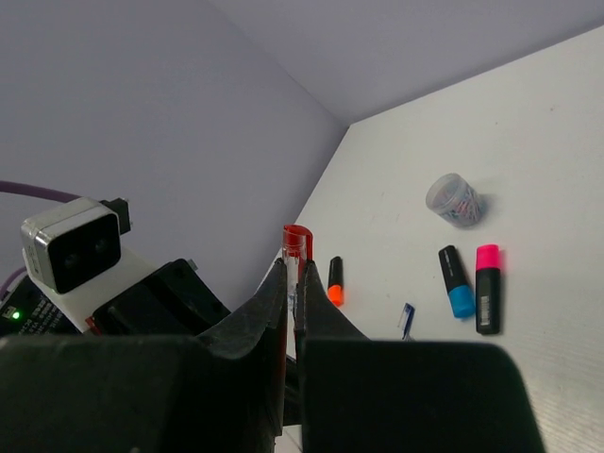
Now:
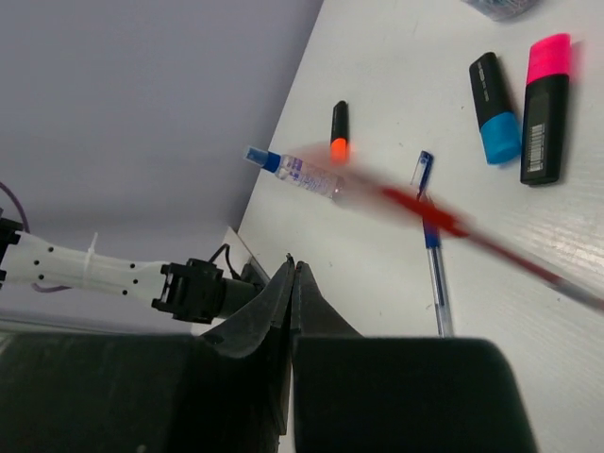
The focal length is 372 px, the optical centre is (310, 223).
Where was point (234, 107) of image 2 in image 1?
[237, 244]
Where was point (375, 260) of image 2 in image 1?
hidden
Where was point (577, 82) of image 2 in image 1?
[505, 274]
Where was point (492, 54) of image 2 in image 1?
[452, 246]
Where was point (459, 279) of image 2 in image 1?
hidden
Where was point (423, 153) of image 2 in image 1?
[406, 305]
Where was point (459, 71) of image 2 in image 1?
[430, 253]
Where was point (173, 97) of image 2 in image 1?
[189, 229]
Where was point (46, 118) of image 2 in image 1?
hidden
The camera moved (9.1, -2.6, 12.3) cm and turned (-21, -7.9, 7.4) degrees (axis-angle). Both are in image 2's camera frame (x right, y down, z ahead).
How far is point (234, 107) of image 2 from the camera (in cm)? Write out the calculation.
In image 1: (237, 244)
Lens distortion: small
Without the rotation = (237, 244) rotated by (21, 7.9, -7.4) degrees = (282, 111)
Parallax in x = 282 - 234 = 48 px
Pixels from centre = 282 - 310 = -28 px
Depth = (focal length · move right - pixels from centre · move ahead) / parallax = (372 · 9.1 - (-28) · 12.3) / 48 = (3385.2 - (-344.4)) / 48 = 3729.6 / 48 = 77.7 cm
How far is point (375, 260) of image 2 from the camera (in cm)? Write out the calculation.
In image 1: hidden, so can't triangulate
Depth by eye ≈ 37.6 cm
